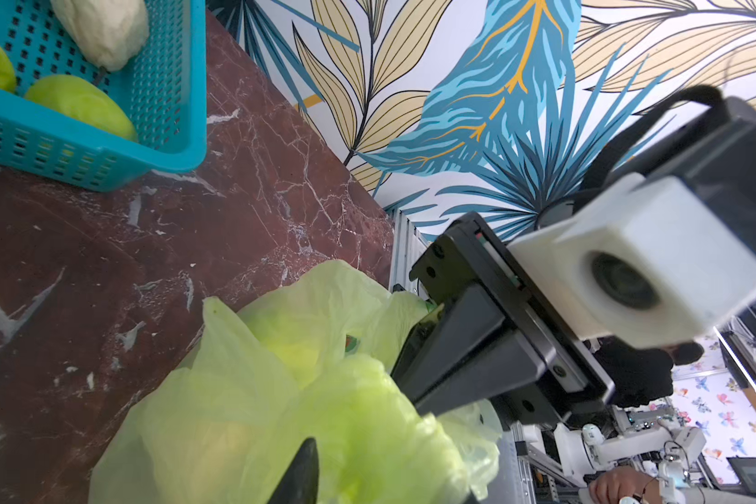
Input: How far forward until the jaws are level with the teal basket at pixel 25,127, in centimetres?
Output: 12.0 cm
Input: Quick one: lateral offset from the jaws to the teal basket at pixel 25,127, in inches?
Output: left by 7.4 in
